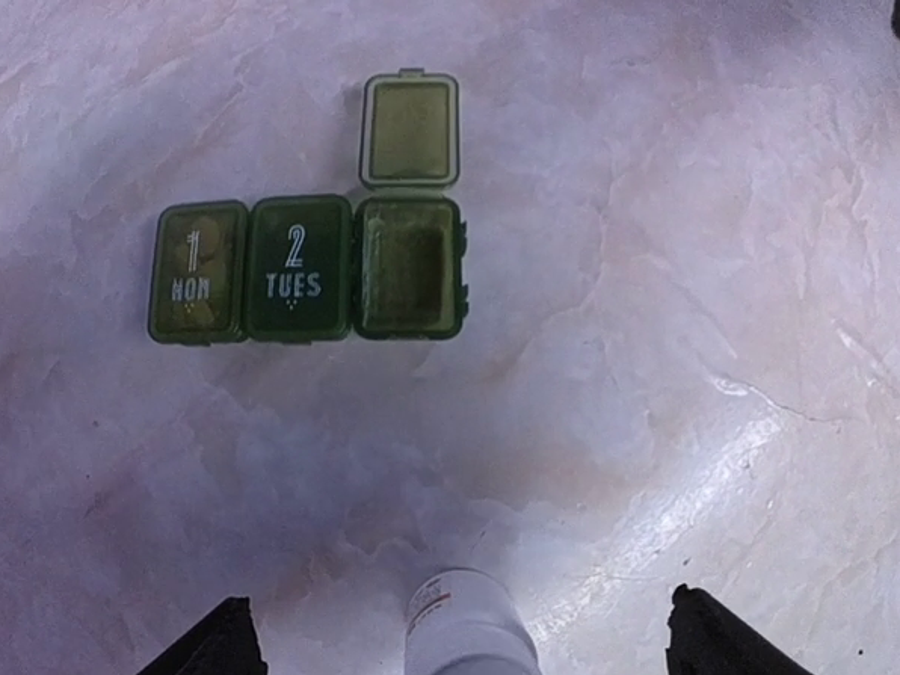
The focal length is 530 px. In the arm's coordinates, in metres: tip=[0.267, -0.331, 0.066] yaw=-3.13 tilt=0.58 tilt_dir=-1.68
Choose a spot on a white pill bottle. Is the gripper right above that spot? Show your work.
White pill bottle: at (471, 653)
Where the gripper would land: (448, 555)
Error right in the picture ≈ 0.002 m
Error up in the picture ≈ -0.007 m
Picture right, in the arm's axes = (cos(yaw), sin(yaw)) = (cos(-3.13), sin(-3.13)) = (-1.000, -0.012)
Picture up, in the arm's axes = (-sin(yaw), cos(yaw)) = (0.012, -1.000)
Move = error right × picture right + error up × picture up = 0.002 × (-1.000, -0.012) + (-0.007) × (0.012, -1.000) = (-0.002, 0.007) m
New position = tip + move = (0.267, -0.331) + (-0.002, 0.007) = (0.265, -0.324) m
Distance to move = √((-0.002)² + 0.007²) = 0.007 m
Lined up (within 0.02 m)? 0.007 < 0.02, so yes
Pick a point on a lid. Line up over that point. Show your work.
Lid: at (411, 117)
Where the gripper would land: (448, 555)
Error right in the picture ≈ -0.010 m
Error up in the picture ≈ 0.129 m
Picture right, in the arm's axes = (cos(yaw), sin(yaw)) = (cos(-3.13), sin(-3.13)) = (-1.000, -0.012)
Picture up, in the arm's axes = (-sin(yaw), cos(yaw)) = (0.012, -1.000)
Move = error right × picture right + error up × picture up = -0.010 × (-1.000, -0.012) + 0.129 × (0.012, -1.000) = (0.012, -0.129) m
New position = tip + move = (0.267, -0.331) + (0.012, -0.129) = (0.279, -0.460) m
Distance to move = √(0.012² + (-0.129)²) = 0.130 m
Lined up already (within 0.02 m)? 0.130 ≥ 0.02, so no
